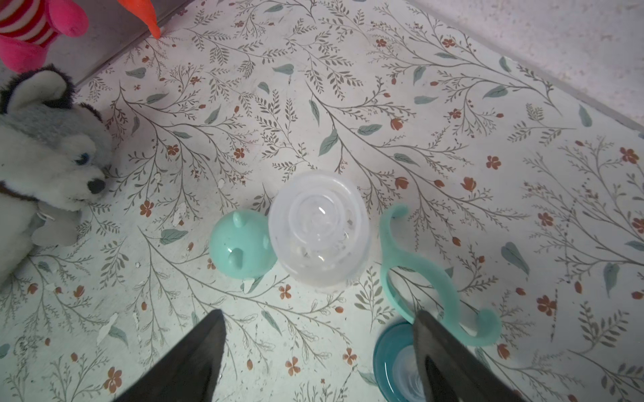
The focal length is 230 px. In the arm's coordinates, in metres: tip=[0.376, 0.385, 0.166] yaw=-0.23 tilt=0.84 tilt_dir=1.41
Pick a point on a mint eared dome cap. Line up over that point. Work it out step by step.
Mint eared dome cap: pixel (240, 247)
Spot straight below the gripper: (331, 305)
Offset right in the picture ~ -0.080 m
Offset up in the picture ~ 0.047 m
Picture right, in the arm's axes = (cos(yaw), sin(yaw)) = (cos(-0.23), sin(-0.23)) = (0.974, -0.228)
Picture up, in the arm's axes = (-sin(yaw), cos(yaw)) = (0.228, 0.974)
Move = offset right * picture right + offset up * picture up = -0.080 * (0.974, -0.228) + 0.047 * (0.228, 0.974) = (-0.067, 0.064) m
Target = tip + move = (0.376, 0.385) + (-0.067, 0.064) = (0.309, 0.449) m
Distance to move = sqrt((-0.067)**2 + 0.064**2) = 0.093 m
Already lined up (within 0.02 m)? 0.093 >= 0.02, so no
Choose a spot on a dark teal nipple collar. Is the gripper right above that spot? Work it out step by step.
Dark teal nipple collar: pixel (393, 358)
Spot straight below the gripper: (331, 305)
Offset right in the picture ~ 0.055 m
Offset up in the picture ~ -0.036 m
Picture right, in the arm's axes = (cos(yaw), sin(yaw)) = (cos(-0.23), sin(-0.23)) = (0.974, -0.228)
Picture up, in the arm's axes = (-sin(yaw), cos(yaw)) = (0.228, 0.974)
Move = offset right * picture right + offset up * picture up = 0.055 * (0.974, -0.228) + (-0.036) * (0.228, 0.974) = (0.045, -0.048) m
Target = tip + move = (0.376, 0.385) + (0.045, -0.048) = (0.421, 0.337) m
Distance to move = sqrt(0.045**2 + (-0.048)**2) = 0.066 m
Lined up (within 0.02 m)? 0.066 >= 0.02, so no
